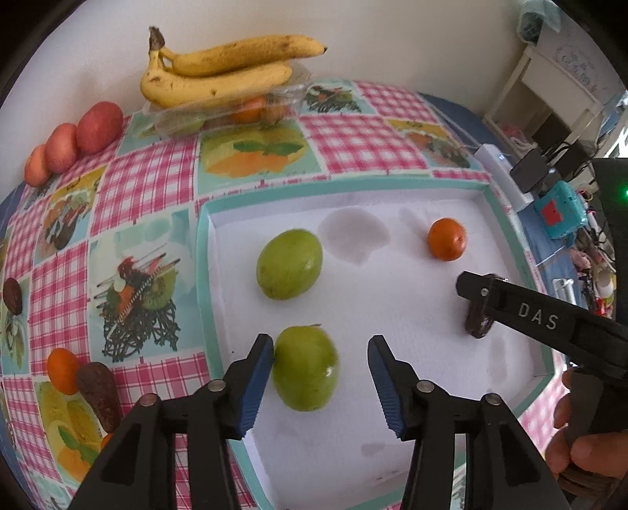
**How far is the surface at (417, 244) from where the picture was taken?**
Depth: 7.5 in.

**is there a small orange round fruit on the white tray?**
Yes, there is one near the tray's upper right.

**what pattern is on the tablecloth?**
It has pink and white checked squares alternating with printed pictures, including fruit.

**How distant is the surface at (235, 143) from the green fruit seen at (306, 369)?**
About 8.5 in.

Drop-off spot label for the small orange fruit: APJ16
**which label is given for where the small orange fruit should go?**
The small orange fruit should go to APJ16.

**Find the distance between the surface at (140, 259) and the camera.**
The camera is 6.1 in from the surface at (140, 259).

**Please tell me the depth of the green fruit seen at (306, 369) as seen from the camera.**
Close to 4.3 in.

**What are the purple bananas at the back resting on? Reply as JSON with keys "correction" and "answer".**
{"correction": "the bananas are yellow, not purple", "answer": "a clear plastic container"}

